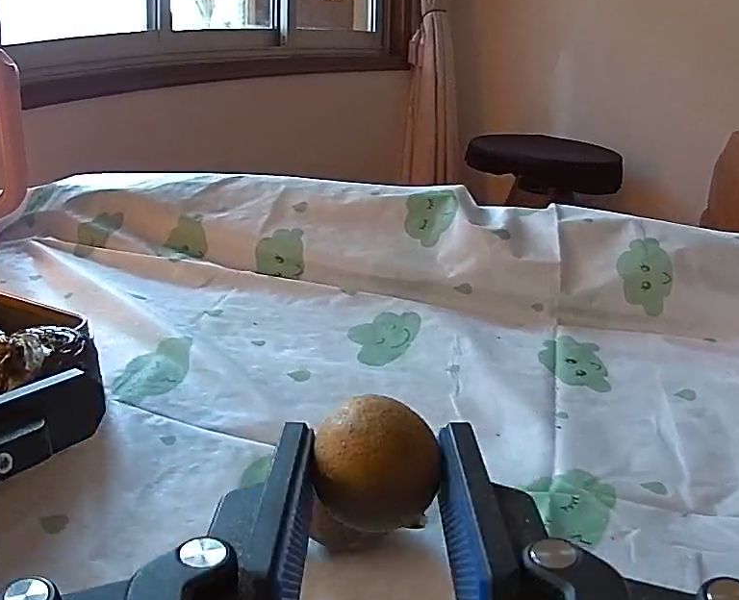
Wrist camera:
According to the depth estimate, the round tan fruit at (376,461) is 104mm from the camera.
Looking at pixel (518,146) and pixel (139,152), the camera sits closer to pixel (139,152).
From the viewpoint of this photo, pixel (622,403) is 311mm away.
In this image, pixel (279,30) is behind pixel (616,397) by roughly 1501mm.
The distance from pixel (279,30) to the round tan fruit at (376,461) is 1974mm.
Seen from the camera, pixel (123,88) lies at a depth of 1325mm.
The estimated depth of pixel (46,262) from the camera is 472mm.
